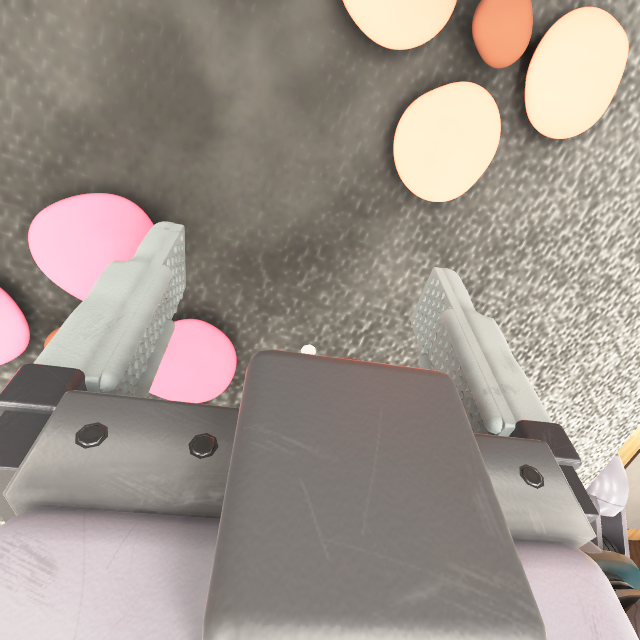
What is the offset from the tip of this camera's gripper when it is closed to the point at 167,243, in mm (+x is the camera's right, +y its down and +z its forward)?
(-46, -8, -27)

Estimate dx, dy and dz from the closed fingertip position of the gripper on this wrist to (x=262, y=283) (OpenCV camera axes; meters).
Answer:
(-0.026, -0.002, 0.055)

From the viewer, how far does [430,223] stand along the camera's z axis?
0.716ft

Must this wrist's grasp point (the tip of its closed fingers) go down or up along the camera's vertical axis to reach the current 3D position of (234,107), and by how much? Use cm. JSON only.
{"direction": "up", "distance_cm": 7.6}

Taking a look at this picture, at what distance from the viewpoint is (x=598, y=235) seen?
24.8 cm

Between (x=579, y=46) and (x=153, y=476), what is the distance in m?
0.24

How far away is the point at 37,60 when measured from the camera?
151 mm

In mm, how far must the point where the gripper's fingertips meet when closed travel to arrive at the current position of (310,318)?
73

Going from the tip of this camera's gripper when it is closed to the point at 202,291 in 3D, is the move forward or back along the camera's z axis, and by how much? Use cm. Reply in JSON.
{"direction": "forward", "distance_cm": 5.0}

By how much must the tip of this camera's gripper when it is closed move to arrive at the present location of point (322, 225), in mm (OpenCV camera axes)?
(6, -32, 48)

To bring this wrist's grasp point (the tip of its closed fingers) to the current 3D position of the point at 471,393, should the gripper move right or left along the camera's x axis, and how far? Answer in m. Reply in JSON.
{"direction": "right", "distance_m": 0.049}

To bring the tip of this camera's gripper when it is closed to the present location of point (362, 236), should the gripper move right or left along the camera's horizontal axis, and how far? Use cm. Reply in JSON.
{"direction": "right", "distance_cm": 2.8}

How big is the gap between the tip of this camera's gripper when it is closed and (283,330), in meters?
0.08

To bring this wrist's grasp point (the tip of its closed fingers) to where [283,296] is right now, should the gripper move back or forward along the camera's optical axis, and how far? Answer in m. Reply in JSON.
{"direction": "forward", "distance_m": 0.061}

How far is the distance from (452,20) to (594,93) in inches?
3.20

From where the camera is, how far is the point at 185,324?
20.3cm

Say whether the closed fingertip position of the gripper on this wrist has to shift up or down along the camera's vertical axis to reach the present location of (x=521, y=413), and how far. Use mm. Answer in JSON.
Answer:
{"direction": "down", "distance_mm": 41}

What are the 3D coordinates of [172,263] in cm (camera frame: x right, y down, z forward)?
(-4.9, -1.9, 13.1)

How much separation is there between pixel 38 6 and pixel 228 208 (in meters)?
0.10

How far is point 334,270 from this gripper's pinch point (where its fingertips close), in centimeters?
6.3
